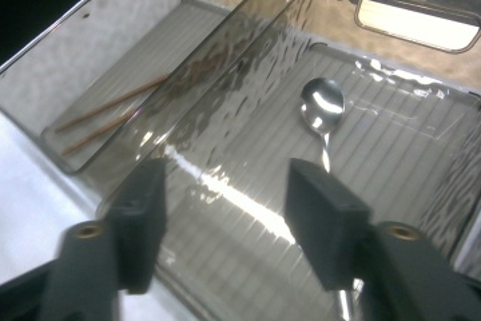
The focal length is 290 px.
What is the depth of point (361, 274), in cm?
7.0
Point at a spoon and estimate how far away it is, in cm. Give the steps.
Location: (324, 106)
Edges: (322, 78), (322, 161)
Span in pixels = 161 − 78 = 83 px
Actual span ≈ 7.0 cm
Depth = focal length × actual span / span in pixels = 290 × 7.0 / 83 = 24.5 cm
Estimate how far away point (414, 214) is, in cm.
20.2
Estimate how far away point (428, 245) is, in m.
0.060
